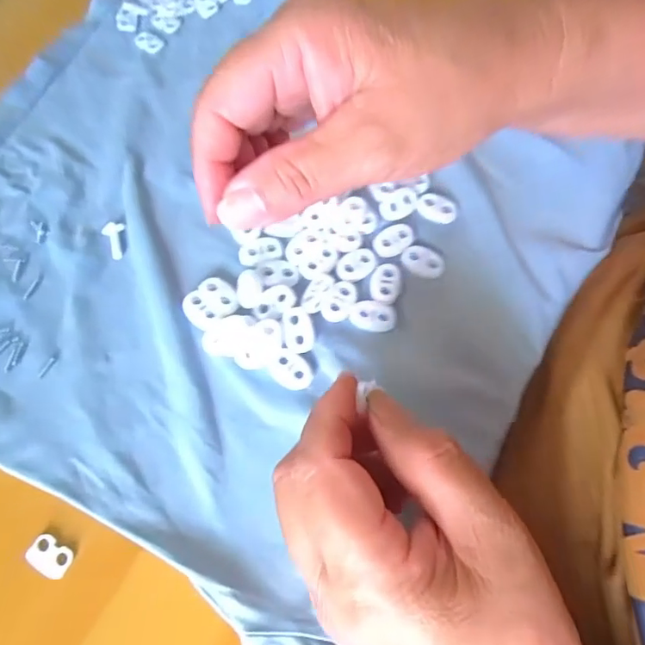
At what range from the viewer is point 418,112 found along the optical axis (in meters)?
0.159

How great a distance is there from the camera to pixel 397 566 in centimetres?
13.7

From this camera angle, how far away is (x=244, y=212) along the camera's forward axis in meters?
0.175

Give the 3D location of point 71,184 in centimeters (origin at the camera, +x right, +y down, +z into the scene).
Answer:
(-13.9, -7.6, 27.3)

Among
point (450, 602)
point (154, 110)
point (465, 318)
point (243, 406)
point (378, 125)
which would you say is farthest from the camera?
point (154, 110)

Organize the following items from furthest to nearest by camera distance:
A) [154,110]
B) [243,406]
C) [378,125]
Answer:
[154,110]
[243,406]
[378,125]

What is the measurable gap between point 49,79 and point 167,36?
0.078 metres

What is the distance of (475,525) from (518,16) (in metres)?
0.160

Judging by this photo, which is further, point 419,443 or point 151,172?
point 151,172

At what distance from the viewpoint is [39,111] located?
0.291 m

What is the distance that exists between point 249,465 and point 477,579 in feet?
0.371

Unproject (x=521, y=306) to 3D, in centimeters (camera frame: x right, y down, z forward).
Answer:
(10.2, -0.8, 26.4)

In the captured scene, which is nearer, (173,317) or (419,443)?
(419,443)

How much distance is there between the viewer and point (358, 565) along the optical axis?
13.8cm

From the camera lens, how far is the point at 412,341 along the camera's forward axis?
0.253 m

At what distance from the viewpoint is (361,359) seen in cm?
24.6

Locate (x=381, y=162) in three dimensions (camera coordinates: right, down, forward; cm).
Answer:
(1.9, -5.1, 16.4)

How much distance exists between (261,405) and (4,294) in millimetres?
143

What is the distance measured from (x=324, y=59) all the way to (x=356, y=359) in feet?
0.442

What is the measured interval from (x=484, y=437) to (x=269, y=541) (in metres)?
0.107

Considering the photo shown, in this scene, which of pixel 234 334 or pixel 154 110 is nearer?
pixel 234 334

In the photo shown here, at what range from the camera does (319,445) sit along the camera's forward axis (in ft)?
0.505

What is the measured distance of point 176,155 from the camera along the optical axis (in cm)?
28.4
